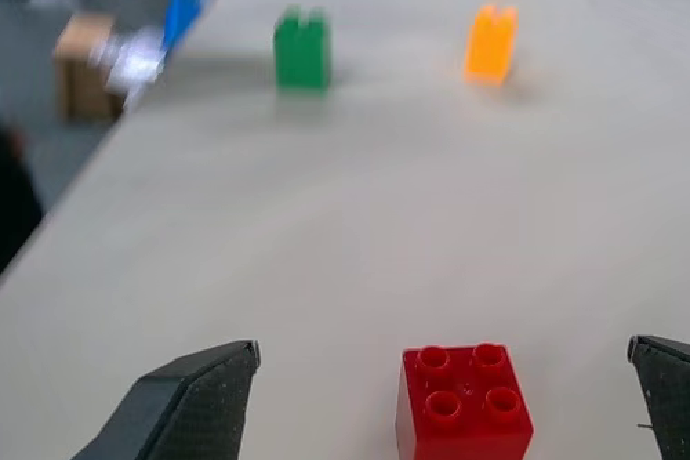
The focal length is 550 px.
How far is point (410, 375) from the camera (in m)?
0.154
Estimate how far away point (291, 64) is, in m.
0.348
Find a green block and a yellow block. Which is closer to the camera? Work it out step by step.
Green block: at (302, 57), depth ≈ 34.5 cm
Yellow block: at (493, 35), depth ≈ 38.2 cm
Comparison: 34.5 < 38.2
Closer to the camera: green block
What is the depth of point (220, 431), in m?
0.084
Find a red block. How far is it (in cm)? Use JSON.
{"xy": [462, 426], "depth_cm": 14.3}
